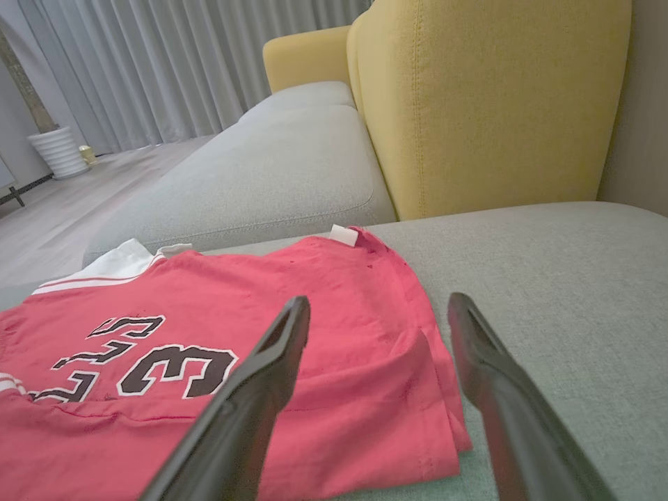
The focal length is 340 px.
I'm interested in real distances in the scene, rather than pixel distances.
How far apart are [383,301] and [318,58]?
266.3 centimetres

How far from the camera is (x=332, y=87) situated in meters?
2.12

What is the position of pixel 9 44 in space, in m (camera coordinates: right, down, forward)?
(-2.441, -1.554, 2.825)

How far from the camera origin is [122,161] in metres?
3.24

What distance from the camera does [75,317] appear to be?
0.33 meters

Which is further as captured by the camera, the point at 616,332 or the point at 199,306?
the point at 199,306

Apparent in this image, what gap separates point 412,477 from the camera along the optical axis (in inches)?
5.82

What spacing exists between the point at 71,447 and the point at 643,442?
1.018ft

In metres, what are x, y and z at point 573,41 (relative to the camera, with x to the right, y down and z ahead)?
(0.286, -0.252, 0.391)

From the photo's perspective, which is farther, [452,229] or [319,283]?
[452,229]

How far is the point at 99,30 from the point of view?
10.794ft

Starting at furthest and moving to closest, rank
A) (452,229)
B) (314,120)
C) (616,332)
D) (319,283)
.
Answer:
(314,120) > (452,229) > (319,283) > (616,332)

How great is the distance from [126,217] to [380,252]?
55.7 cm

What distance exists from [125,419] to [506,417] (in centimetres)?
22.2

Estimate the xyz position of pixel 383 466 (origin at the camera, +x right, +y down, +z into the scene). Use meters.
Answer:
(0.023, 0.102, 0.152)

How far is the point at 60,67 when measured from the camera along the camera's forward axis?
3.42 metres

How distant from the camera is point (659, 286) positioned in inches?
8.91

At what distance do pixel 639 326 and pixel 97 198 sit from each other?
2.72m

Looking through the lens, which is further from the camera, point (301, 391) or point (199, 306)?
point (199, 306)

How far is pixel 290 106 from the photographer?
159.6 cm

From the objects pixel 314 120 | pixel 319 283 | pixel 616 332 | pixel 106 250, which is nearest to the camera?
pixel 616 332

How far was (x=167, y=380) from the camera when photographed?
9.12 inches

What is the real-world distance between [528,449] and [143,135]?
4277 mm
